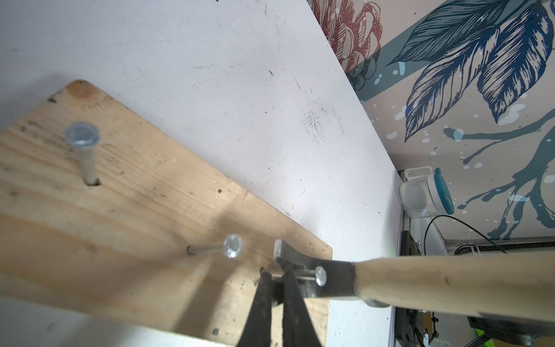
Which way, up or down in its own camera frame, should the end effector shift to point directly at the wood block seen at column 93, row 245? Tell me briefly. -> Up in the wrist-cam view.
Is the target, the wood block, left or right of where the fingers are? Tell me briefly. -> My answer: left.
